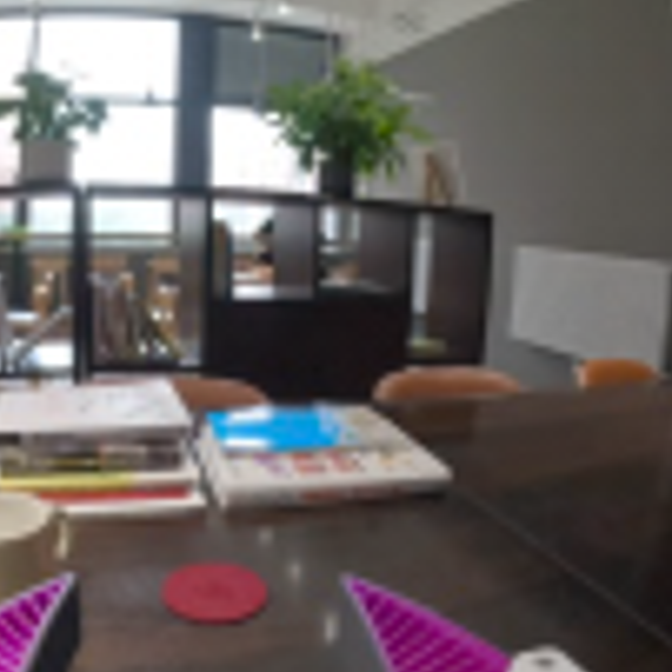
Point to a dark wooden table. If it isn't there, say 'can't see it'.
[588, 548]
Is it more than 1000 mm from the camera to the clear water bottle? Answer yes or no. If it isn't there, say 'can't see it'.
can't see it
